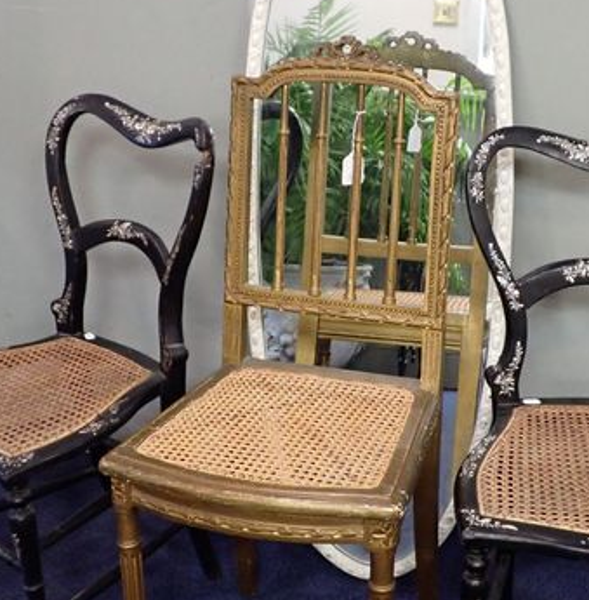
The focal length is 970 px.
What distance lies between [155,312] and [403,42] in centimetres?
87

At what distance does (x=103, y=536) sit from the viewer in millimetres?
2133

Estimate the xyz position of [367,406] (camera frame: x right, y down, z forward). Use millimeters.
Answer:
(121, 174, 1604)

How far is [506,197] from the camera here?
1.75 metres

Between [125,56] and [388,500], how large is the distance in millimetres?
1144

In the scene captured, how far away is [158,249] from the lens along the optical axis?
1849 mm

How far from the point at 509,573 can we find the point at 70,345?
3.09ft

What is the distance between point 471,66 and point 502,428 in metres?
0.64

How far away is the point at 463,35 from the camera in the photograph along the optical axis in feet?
5.58

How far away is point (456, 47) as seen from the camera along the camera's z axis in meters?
1.71

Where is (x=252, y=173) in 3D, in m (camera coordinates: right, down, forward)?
(-0.08, -0.24, 1.80)

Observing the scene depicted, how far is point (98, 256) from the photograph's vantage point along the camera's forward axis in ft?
7.35

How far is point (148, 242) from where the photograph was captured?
1.87 m

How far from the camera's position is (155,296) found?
2.22 m

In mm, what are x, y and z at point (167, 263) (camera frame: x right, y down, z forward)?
(-234, -68, 1815)

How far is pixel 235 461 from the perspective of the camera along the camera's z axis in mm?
1452

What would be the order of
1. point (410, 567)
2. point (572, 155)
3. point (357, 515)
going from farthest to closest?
1. point (410, 567)
2. point (572, 155)
3. point (357, 515)

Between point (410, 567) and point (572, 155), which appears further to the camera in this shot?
point (410, 567)

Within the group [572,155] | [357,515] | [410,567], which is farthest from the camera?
[410,567]

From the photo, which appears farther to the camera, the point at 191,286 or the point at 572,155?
the point at 191,286

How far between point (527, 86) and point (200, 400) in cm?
81

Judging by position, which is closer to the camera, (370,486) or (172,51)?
(370,486)

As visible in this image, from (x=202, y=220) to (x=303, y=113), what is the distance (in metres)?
0.28
